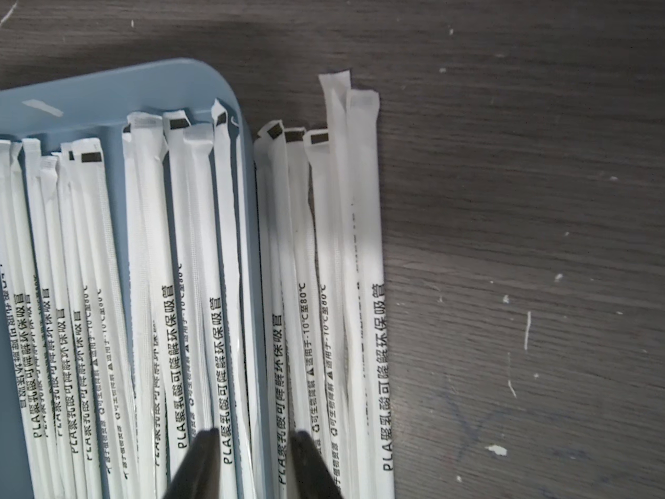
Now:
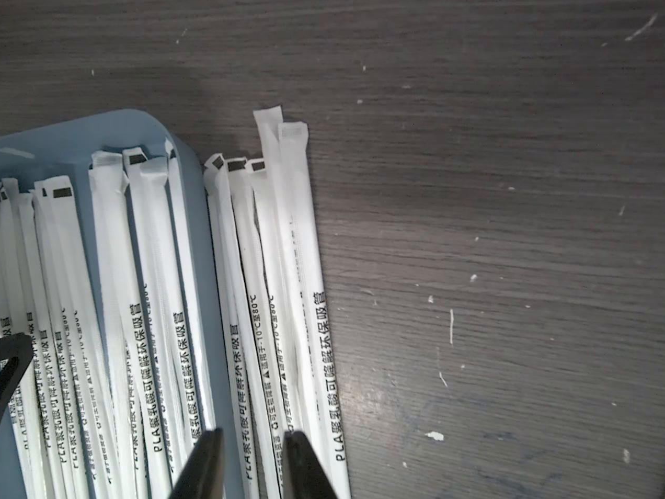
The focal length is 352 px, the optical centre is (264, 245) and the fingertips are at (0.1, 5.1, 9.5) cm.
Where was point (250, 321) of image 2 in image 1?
[298, 311]
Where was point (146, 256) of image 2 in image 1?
[182, 233]
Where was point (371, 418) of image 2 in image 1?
[425, 426]
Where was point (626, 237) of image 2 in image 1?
out of view
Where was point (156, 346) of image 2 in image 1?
[188, 333]
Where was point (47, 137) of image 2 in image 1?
[80, 91]
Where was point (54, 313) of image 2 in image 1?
[74, 291]
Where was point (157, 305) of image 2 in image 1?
[191, 288]
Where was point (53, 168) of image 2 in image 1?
[83, 129]
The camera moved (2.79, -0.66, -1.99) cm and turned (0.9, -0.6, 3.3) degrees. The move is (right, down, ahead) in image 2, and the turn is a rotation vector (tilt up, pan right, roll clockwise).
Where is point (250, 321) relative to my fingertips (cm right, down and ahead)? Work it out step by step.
Same point in image 1: (298, 311)
Lens distortion: small
Without the rotation = (298, 311) rotated by (-0.9, 0.6, -3.3) degrees = (306, 315)
Disparity in x = 306 - 250 = 56 px
Pixels from centre = 306 - 264 = 42 px
Depth = (focal length · move right - pixels from centre · move ahead) / disparity = (352 · 2.79 - 42 · (-1.99)) / 56 = (982.08 - (-83.58)) / 56 = 1065.66 / 56 = 19.0 cm
Right of the camera ≈ -0.8 cm
Down from the camera ≈ 3.8 cm
Offset = (right, down, depth) - fingertips = (-0.8, 3.8, 19.0) - (0.1, 5.1, 9.5) = (-0.9, -1.3, 9.5) cm
Is that point where the fingertips would close? no
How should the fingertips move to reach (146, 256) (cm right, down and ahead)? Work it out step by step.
Same point in image 1: (182, 233)
Lens distortion: small
Without the rotation = (182, 233) rotated by (-0.9, 0.6, -3.3) degrees = (186, 243)
Disparity in x = 186 - 146 = 40 px
Pixels from centre = 186 - 264 = -78 px
Depth = (focal length · move right - pixels from centre · move ahead) / disparity = (352 · 2.79 - (-78) · (-1.99)) / 40 = (982.08 - 155.22) / 40 = 826.86 / 40 = 20.7 cm
Right of the camera = (x - centre x) · depth / focal length = (146 - 264) · 20.7 / 352 = -6.9 cm
Down from the camera = (y - centre y) · depth / focal length = (256 - 245) · 20.7 / 352 = 0.6 cm
Offset = (right, down, depth) - fingertips = (-6.9, 0.6, 20.7) - (0.1, 5.1, 9.5) = (-7.0, -4.5, 11.2) cm
Is that point where the fingertips would close? no
